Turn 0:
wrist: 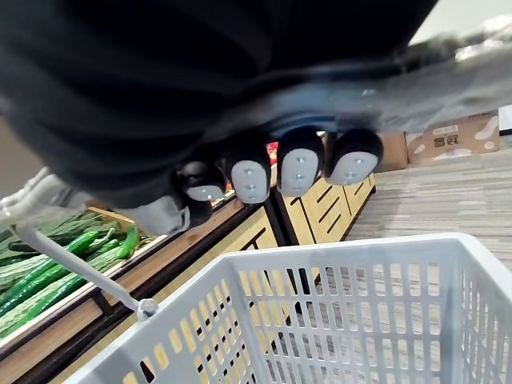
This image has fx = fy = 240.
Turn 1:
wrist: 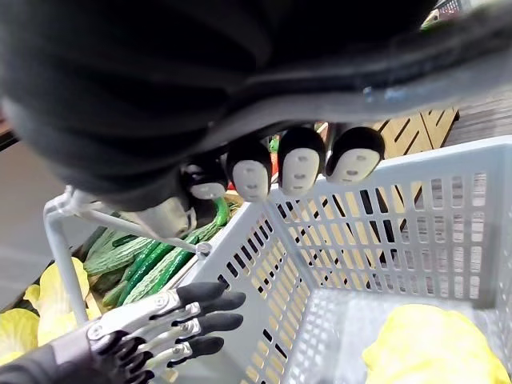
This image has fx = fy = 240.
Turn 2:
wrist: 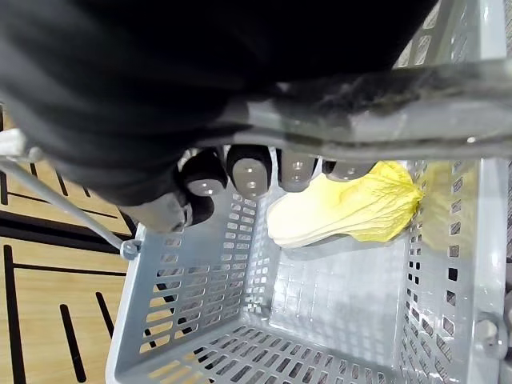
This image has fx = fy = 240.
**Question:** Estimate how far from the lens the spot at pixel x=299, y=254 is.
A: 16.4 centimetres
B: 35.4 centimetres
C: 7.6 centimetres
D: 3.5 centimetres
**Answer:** B

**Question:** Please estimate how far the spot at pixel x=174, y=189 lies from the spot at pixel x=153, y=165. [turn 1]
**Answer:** 1.7 centimetres

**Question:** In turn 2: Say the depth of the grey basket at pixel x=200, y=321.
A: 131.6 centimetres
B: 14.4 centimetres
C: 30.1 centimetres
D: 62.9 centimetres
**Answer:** C

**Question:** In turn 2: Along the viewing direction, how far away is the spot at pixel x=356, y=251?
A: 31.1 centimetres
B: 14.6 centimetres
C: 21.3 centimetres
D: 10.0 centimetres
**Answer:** A

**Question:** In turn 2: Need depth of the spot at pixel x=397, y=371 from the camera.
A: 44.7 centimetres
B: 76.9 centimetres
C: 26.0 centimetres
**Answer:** C

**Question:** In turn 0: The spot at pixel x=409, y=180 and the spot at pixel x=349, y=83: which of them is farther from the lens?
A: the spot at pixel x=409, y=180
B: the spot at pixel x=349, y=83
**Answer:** A

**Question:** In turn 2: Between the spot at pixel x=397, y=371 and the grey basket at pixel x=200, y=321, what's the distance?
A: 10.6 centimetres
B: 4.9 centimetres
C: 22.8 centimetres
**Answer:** C

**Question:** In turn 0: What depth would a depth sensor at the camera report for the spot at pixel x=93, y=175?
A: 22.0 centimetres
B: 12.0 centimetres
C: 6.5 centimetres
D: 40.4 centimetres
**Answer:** C

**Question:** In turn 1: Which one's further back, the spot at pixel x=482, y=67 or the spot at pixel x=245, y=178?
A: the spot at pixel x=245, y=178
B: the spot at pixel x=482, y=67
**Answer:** A

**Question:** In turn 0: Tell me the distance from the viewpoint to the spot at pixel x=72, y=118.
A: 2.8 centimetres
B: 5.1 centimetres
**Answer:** B

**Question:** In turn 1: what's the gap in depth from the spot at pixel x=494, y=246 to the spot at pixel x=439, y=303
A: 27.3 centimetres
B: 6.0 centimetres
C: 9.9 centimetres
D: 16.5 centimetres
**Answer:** B

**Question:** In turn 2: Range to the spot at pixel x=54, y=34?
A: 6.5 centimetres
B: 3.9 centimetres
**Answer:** B

